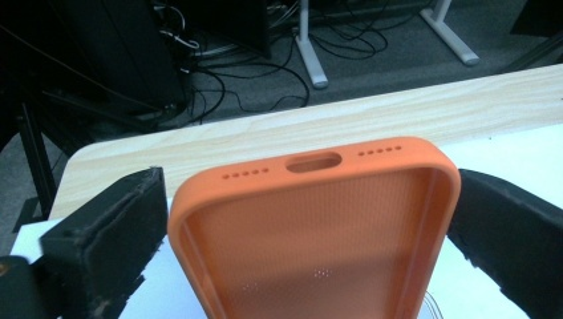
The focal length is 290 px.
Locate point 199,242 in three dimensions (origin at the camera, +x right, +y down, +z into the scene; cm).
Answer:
(-2.3, 2.4, 8.2)

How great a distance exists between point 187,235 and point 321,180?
36mm

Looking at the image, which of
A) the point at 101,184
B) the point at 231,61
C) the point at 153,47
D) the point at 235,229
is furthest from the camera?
the point at 231,61

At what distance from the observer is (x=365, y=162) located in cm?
7.0

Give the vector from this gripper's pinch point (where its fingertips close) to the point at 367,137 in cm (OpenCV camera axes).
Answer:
(7.8, -3.0, 18.1)

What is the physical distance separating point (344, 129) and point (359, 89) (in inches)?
42.07

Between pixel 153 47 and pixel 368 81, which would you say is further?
pixel 368 81

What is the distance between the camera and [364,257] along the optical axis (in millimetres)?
97

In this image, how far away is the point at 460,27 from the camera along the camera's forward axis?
1.521 m

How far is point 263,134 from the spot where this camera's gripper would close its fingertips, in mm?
196

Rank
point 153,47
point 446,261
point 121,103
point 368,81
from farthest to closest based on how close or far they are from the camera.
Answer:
point 368,81, point 121,103, point 153,47, point 446,261

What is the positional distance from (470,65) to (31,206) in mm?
1924

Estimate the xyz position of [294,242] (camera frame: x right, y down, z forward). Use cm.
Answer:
(0.4, 2.5, 8.8)

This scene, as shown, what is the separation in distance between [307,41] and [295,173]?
1523 millimetres

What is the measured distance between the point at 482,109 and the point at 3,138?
1248 millimetres

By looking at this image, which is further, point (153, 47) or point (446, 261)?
point (153, 47)

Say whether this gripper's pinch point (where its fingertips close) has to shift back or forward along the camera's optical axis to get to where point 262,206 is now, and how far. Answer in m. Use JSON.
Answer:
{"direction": "back", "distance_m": 0.035}

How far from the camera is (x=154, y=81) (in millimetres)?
1102

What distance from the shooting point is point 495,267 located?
0.241 feet

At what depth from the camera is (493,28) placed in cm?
149.5

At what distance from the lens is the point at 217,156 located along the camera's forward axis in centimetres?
29.2

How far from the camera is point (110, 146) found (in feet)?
1.003

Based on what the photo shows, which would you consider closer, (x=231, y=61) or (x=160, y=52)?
(x=160, y=52)

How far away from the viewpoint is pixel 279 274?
97 mm

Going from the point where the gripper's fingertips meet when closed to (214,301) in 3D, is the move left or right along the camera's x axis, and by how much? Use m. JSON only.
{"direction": "left", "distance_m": 0.032}

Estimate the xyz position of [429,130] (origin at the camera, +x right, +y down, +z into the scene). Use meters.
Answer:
(0.152, -0.029, 0.295)
